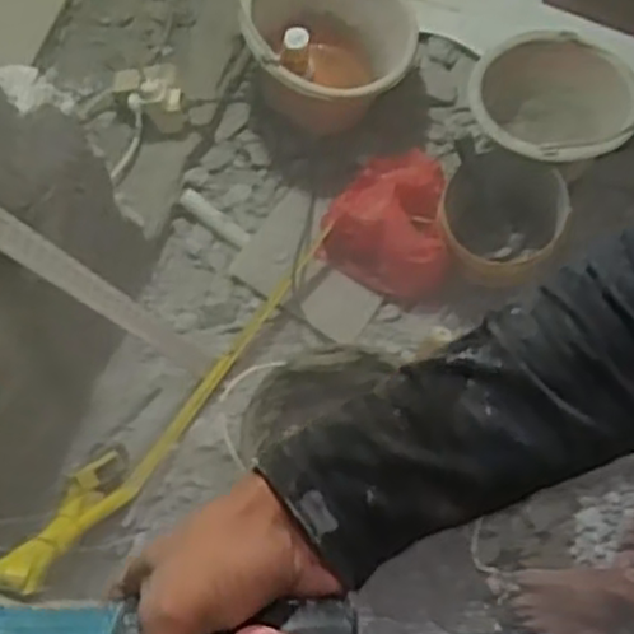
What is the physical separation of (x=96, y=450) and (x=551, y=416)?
1.041 m

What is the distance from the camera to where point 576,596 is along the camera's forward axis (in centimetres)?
124.6

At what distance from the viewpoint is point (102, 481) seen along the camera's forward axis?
1324mm

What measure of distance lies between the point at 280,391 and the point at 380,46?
62.4cm

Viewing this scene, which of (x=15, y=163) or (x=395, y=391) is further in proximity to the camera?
(x=15, y=163)

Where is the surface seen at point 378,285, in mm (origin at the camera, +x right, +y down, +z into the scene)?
(96, -49, 1435)

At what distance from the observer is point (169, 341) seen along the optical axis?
1.276 m

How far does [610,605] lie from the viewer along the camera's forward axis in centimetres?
126.3

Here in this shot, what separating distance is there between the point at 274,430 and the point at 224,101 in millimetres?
545

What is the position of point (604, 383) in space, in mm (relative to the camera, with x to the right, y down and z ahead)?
(125, 29, 399)

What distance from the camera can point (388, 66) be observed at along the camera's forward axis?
5.055ft

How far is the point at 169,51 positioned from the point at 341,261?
0.455m

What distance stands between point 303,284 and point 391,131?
1.045ft

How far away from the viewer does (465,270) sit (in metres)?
1.348

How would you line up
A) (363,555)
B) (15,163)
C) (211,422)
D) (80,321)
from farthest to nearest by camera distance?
(211,422) → (80,321) → (15,163) → (363,555)

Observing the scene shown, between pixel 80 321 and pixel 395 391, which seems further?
pixel 80 321

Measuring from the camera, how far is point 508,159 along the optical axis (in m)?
1.304

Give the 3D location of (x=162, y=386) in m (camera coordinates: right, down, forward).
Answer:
(-0.233, 0.104, 1.410)

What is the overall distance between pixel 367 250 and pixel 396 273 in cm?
5.7

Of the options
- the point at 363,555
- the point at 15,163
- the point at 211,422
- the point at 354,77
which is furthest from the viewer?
the point at 354,77

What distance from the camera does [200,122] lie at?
1460 millimetres

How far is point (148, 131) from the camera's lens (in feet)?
4.763

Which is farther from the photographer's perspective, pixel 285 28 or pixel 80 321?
pixel 285 28
